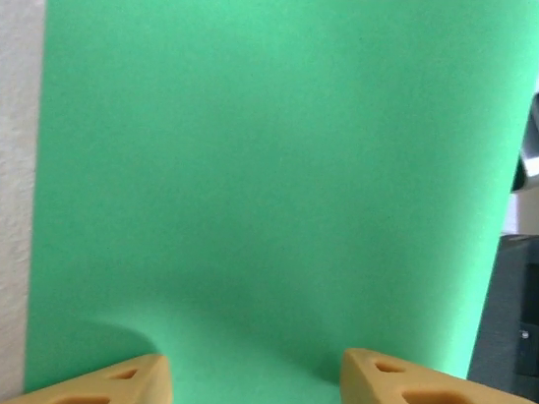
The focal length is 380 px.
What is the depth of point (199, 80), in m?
0.07
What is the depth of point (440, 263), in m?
0.09
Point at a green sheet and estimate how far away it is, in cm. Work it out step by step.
Pixel: (275, 173)
Opposite edges: (34, 228), (499, 232)
Span in pixels = √((499 - 34)² + (232 - 228)²) = 465 px
Actual span ≈ 10.0 cm
Depth = focal length × actual span / span in pixels = 380 × 10.0 / 465 = 8.2 cm
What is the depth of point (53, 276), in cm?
7.2
